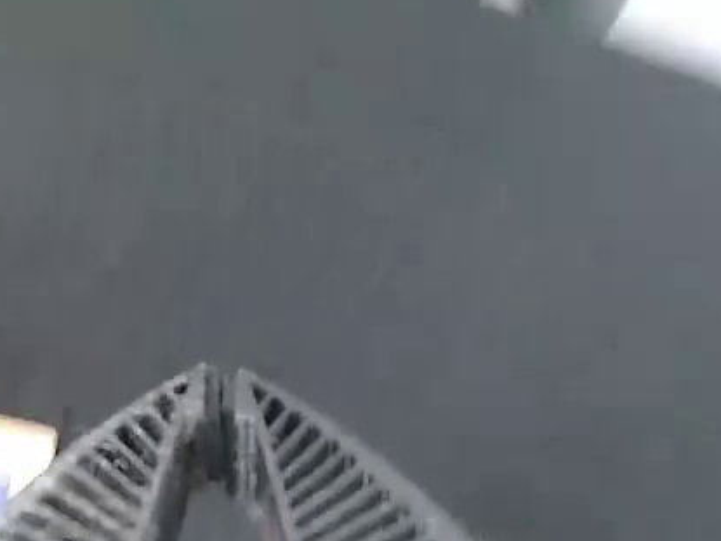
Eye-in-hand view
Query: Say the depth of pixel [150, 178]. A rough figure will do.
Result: Around 34 centimeters.
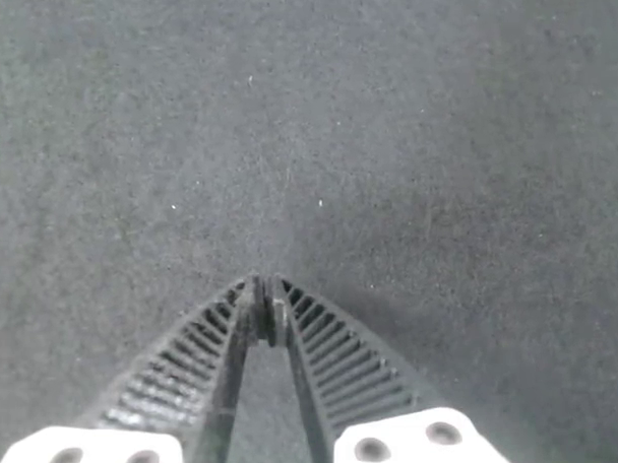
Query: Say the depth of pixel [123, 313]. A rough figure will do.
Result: Around 15 centimeters.
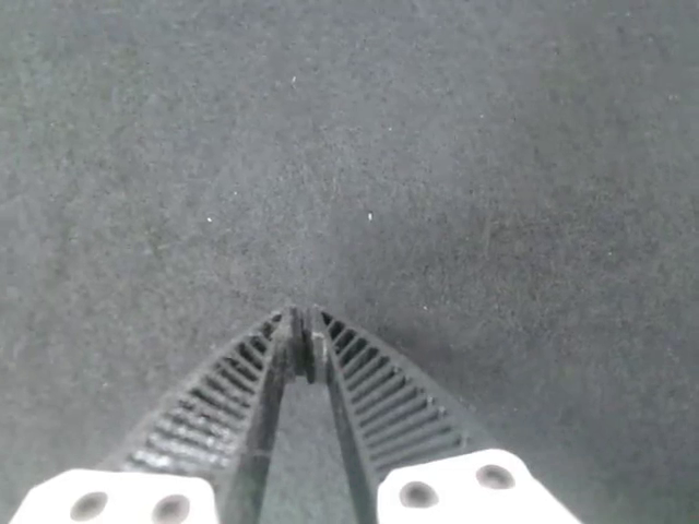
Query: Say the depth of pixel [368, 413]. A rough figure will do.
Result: Around 9 centimeters.
